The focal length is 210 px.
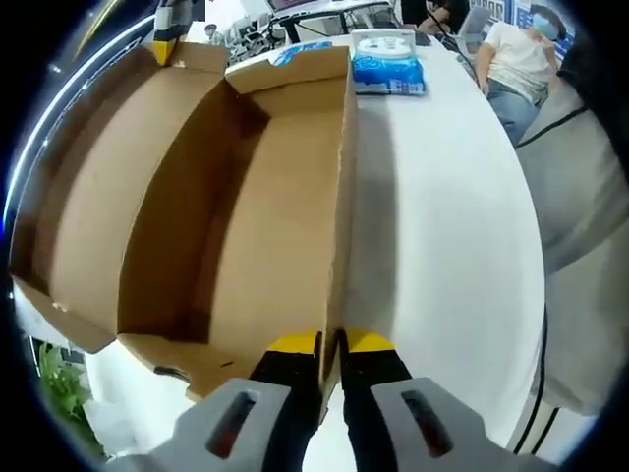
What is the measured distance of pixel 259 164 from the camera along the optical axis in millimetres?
213

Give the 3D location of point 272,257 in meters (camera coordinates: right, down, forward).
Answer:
(-0.045, 0.015, 0.171)

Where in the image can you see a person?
(516, 60)

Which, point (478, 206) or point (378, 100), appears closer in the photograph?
point (478, 206)

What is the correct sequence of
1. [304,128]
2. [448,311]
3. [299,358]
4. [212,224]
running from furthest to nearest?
[304,128] → [212,224] → [448,311] → [299,358]

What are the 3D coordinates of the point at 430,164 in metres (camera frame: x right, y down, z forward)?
(0.100, -0.071, 0.171)

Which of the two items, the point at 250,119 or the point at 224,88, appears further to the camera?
the point at 250,119

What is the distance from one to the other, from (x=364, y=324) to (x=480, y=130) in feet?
0.82

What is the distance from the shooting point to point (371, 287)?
0.15 metres

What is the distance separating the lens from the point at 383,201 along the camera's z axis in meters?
0.17

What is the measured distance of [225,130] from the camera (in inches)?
7.90

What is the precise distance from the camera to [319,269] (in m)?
0.16

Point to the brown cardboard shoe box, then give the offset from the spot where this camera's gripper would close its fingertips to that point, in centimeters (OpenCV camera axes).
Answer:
[246, 197], offset (-8.0, -9.4, 7.7)

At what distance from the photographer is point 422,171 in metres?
0.17

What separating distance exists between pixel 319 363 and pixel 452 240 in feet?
0.44

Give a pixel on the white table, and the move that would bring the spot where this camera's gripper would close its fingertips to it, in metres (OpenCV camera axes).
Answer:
(442,216), offset (0.099, -0.069, 0.028)

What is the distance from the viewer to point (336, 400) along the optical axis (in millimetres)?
122

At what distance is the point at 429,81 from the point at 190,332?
451 millimetres

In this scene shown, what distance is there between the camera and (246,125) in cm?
23.7

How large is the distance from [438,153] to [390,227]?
98mm
